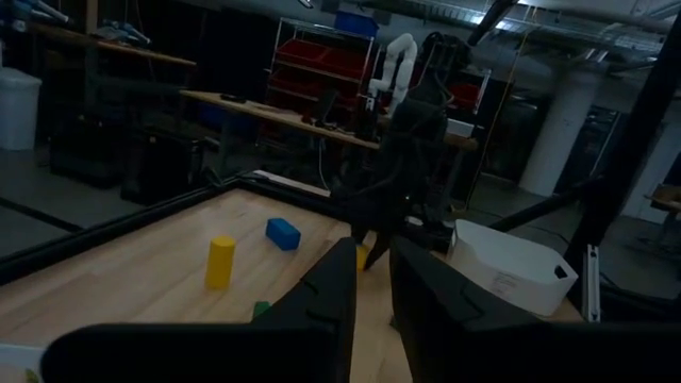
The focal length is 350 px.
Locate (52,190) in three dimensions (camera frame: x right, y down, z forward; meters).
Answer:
(-1.894, -0.025, 2.223)

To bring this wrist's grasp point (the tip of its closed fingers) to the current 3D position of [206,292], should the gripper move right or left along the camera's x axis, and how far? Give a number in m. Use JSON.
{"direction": "left", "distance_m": 0.173}

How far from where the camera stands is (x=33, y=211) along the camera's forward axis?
6.365 ft

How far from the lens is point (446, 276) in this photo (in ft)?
0.25

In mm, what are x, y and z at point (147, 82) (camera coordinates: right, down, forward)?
(-1907, -1096, 3331)

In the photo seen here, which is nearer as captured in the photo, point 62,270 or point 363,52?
point 62,270

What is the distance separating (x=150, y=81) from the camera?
3.42m

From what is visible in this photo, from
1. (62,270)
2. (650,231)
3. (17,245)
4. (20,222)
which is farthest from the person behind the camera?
(650,231)

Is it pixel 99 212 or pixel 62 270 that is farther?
pixel 99 212

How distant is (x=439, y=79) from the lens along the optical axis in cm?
54.8

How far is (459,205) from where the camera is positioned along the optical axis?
3.62 metres

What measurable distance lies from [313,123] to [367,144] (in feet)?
2.06

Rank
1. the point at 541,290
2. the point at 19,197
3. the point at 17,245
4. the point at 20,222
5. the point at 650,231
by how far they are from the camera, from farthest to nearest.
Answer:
the point at 650,231 → the point at 19,197 → the point at 20,222 → the point at 17,245 → the point at 541,290

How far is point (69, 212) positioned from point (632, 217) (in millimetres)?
6120

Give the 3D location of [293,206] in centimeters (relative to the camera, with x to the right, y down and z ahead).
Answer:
(-11.0, 2.7, 76.0)

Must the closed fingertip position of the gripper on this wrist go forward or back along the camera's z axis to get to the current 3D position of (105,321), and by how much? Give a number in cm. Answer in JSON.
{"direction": "forward", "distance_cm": 22.0}

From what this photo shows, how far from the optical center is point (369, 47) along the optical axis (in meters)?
3.81

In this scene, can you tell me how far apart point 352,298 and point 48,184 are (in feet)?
9.75

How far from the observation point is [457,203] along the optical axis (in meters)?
3.61

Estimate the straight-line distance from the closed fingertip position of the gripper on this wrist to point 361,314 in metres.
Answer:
0.36

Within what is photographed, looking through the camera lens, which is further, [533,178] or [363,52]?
[533,178]

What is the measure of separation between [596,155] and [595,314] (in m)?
5.00

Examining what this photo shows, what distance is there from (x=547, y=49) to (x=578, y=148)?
1369 millimetres

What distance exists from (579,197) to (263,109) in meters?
2.86

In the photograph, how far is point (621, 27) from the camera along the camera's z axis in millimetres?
3751

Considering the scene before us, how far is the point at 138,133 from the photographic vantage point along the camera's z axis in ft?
7.93

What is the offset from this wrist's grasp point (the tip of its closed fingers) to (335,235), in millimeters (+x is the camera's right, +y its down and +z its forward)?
(-24, 60, 561)
